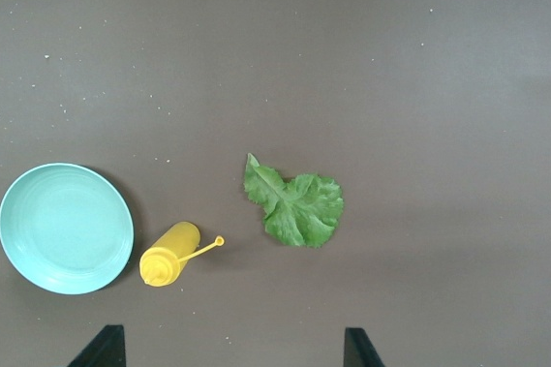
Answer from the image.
- If a marble started at the yellow squeeze bottle at <165, 260> and rolled straight toward the right edge of the photo, would it cross the photo's centre line?
- yes
- If a wipe transition reveals the image starting from the right edge, is the gripper revealed before or after the yellow squeeze bottle at <165, 260>?
- before
